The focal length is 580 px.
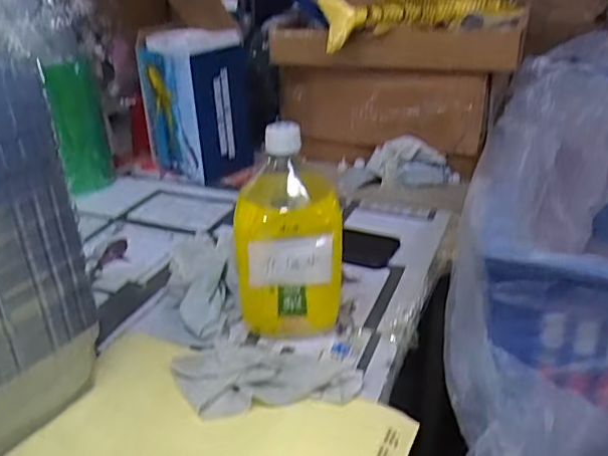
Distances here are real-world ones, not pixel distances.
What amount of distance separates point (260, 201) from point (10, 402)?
0.900ft

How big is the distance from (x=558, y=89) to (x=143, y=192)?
684mm

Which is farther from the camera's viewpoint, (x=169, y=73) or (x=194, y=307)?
(x=169, y=73)

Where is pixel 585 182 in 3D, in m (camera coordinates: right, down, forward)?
(0.410, -0.067, 0.859)

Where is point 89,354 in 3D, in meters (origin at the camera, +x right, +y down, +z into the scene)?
(-0.184, 0.108, 0.494)

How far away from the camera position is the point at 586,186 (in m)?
0.863

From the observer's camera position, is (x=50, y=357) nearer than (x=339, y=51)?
Yes

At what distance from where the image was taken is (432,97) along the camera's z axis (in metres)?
0.866

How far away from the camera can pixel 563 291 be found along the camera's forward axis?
50.4 cm

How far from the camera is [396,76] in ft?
2.876

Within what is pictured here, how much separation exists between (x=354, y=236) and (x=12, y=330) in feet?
1.464

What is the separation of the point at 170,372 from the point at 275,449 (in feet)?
0.416

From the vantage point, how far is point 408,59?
2.800 ft

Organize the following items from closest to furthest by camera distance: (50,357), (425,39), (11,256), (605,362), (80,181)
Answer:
(11,256), (50,357), (605,362), (425,39), (80,181)

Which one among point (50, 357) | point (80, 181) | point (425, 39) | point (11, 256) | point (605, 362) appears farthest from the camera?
point (80, 181)

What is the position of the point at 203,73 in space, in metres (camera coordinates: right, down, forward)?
(-0.151, -0.232, 0.869)

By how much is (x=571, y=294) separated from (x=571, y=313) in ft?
0.067

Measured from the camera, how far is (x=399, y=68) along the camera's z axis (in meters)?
0.870

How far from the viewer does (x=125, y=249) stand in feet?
2.439

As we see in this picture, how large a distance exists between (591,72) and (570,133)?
388 mm

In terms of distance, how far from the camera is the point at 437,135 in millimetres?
939

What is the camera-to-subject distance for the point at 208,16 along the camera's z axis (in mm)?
926

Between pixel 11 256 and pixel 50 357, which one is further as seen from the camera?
pixel 50 357
